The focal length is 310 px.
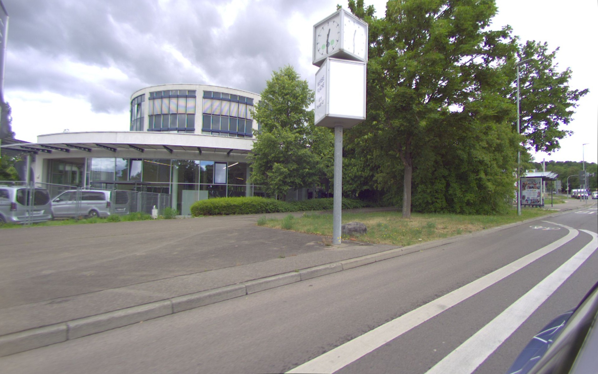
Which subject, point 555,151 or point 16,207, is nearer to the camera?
point 16,207

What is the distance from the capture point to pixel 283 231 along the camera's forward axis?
30.8ft

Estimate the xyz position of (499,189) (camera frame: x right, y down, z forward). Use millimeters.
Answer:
(10010, 282, 15116)

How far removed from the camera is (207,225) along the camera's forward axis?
36.7 ft

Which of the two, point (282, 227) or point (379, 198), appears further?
point (379, 198)

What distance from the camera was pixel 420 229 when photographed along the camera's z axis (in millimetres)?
9127

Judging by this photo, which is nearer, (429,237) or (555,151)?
(429,237)

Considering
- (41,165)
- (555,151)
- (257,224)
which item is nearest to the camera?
(257,224)

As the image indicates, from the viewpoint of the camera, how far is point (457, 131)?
12.3 meters

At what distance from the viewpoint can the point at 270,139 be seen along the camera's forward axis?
18431 millimetres

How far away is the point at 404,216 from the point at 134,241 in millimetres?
9669

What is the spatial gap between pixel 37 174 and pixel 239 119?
18.8 m

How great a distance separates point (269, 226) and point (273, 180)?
7.56 m

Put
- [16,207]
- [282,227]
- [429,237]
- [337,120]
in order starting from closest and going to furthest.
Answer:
[337,120] < [429,237] < [282,227] < [16,207]

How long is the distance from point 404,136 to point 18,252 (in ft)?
43.0

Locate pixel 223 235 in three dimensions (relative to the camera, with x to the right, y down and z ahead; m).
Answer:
(-1.97, 1.38, 8.54)

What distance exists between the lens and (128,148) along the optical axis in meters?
23.3

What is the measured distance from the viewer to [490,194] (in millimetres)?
16224

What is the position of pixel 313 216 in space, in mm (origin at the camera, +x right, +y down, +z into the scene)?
(812, 1405, 13513)

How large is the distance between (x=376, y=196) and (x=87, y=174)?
2245cm

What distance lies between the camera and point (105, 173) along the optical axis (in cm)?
3081

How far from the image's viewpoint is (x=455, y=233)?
9.00m

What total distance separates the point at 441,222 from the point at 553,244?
3.12m
